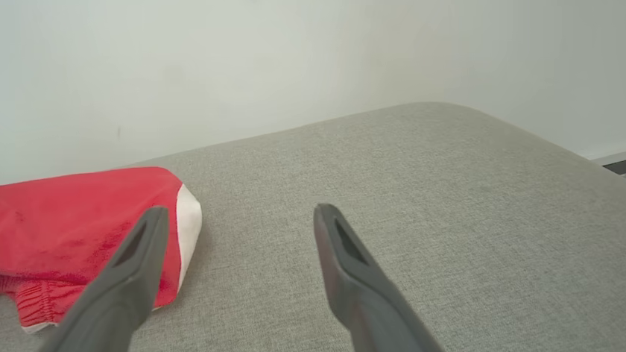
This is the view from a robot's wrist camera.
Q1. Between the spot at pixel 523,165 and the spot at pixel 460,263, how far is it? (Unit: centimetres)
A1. about 14.7 cm

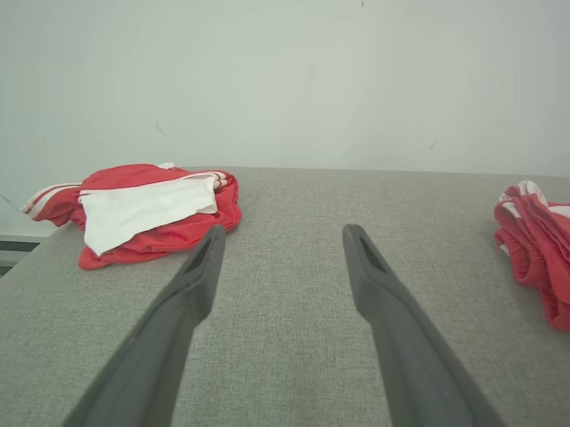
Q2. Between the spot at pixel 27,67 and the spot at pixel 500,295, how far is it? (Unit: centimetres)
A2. about 86.9 cm

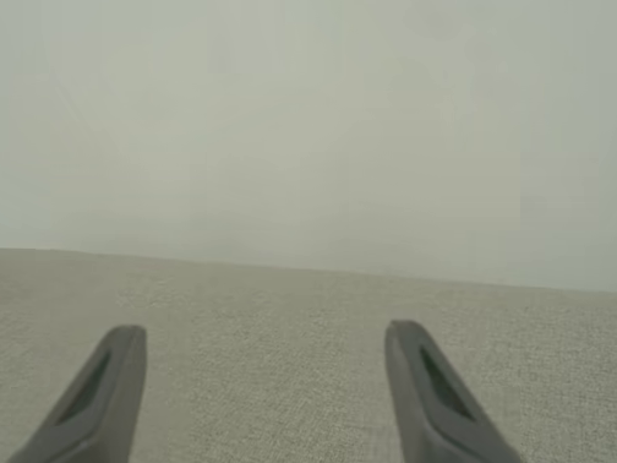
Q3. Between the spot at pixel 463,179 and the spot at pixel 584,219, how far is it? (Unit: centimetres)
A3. about 10.2 cm

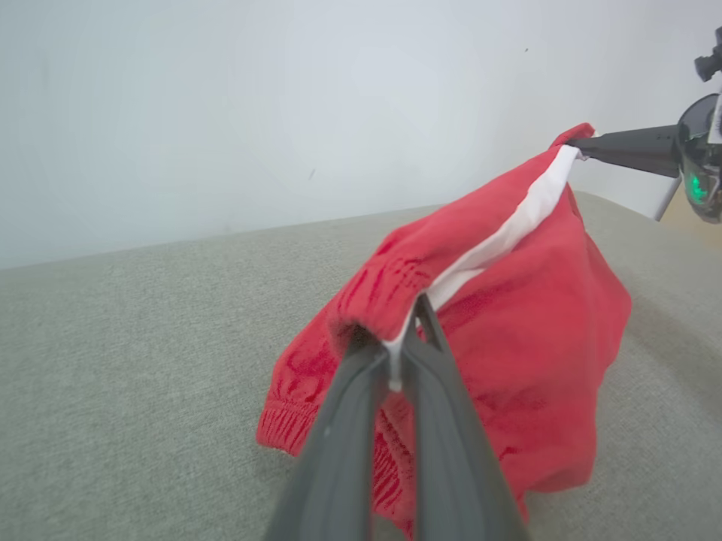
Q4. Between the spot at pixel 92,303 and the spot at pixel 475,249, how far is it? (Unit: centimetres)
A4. about 26.7 cm

